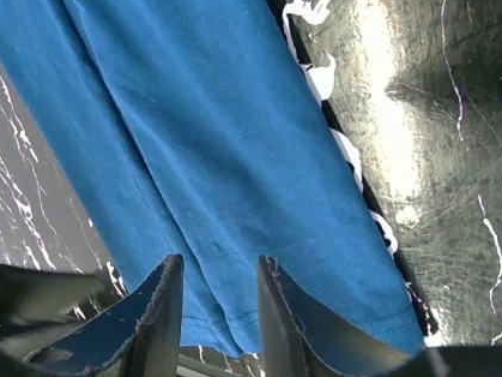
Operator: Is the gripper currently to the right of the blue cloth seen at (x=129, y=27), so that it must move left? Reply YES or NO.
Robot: YES
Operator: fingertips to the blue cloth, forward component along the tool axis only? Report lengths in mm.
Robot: 134 mm
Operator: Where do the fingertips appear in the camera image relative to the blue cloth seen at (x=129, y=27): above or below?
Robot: below
